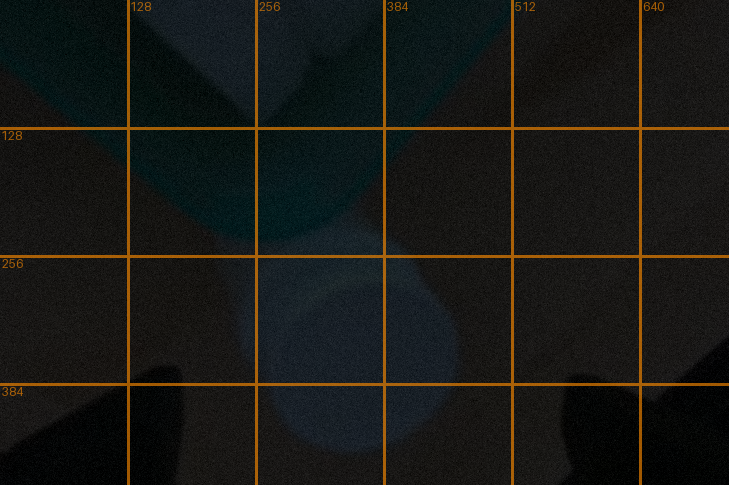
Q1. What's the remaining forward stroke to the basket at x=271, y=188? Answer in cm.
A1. 3.2cm

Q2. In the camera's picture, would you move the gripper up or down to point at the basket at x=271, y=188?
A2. up

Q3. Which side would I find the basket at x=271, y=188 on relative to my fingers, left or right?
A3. left

